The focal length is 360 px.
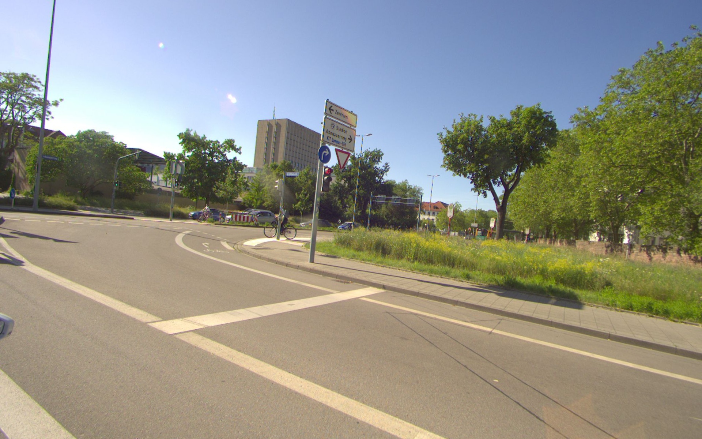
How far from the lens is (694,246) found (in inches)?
1090

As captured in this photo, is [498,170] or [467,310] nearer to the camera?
[467,310]

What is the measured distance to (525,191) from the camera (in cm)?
5351

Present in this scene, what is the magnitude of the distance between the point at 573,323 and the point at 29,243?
13499mm

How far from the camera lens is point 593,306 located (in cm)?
965

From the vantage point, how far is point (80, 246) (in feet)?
33.8

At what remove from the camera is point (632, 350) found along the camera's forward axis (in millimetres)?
6539

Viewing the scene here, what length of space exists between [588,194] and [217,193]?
42511 millimetres

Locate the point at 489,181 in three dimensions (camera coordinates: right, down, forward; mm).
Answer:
(9832, -3319, 25872)

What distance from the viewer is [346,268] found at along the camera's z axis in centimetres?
1181

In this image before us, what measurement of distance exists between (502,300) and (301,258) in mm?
6871

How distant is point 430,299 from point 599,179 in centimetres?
3310

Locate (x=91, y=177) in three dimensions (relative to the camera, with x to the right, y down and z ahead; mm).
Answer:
(-29982, -5756, 41364)

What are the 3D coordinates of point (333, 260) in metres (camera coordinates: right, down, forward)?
(-0.71, 1.12, 13.36)

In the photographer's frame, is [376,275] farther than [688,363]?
Yes

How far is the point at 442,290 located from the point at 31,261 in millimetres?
9448

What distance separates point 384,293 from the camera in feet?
29.7

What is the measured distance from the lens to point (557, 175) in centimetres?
3809

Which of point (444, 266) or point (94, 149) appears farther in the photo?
point (94, 149)

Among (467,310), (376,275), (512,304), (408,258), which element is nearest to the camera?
(467,310)

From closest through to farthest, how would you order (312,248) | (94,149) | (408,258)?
(408,258) < (312,248) < (94,149)

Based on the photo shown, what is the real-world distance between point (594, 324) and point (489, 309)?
2130mm

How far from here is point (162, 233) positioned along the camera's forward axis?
16.3 meters
